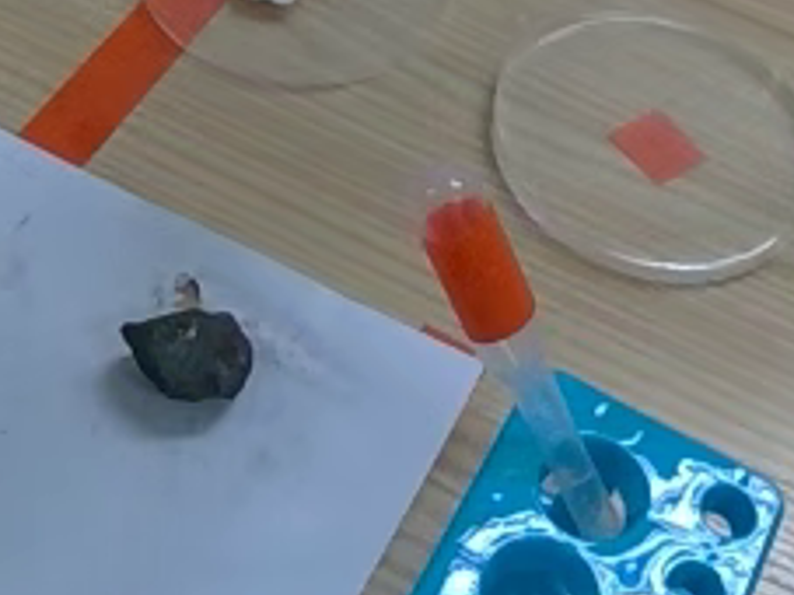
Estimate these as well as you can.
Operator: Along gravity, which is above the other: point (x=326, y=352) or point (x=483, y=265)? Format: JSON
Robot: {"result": "point (x=483, y=265)"}
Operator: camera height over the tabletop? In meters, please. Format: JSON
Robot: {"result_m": 0.288}
